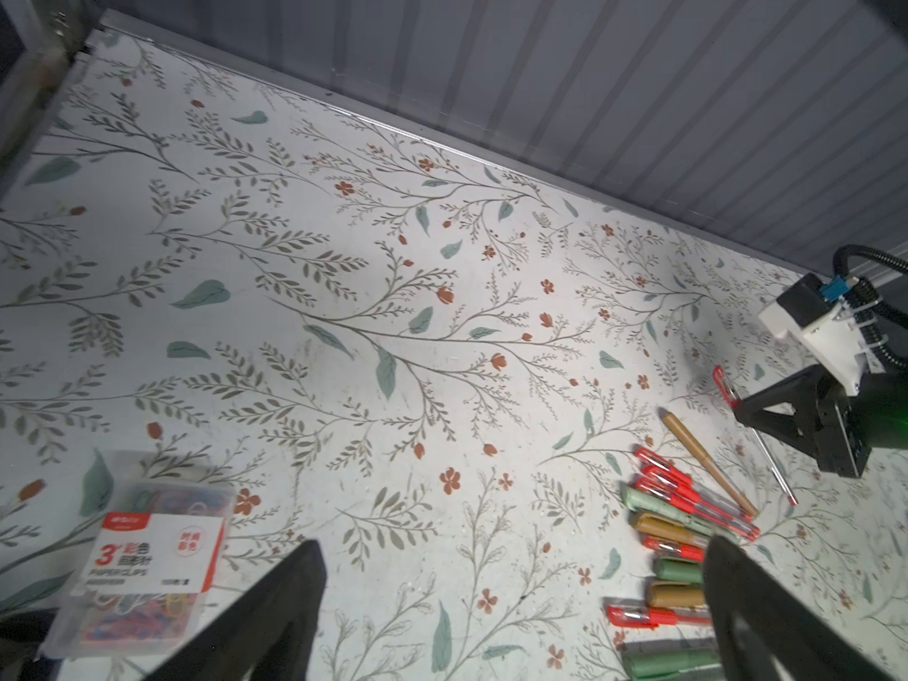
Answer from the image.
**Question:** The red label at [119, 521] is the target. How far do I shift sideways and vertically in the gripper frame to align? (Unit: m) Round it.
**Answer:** left: 0.19 m, down: 0.07 m

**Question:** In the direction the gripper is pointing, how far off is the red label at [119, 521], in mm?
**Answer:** 65 mm

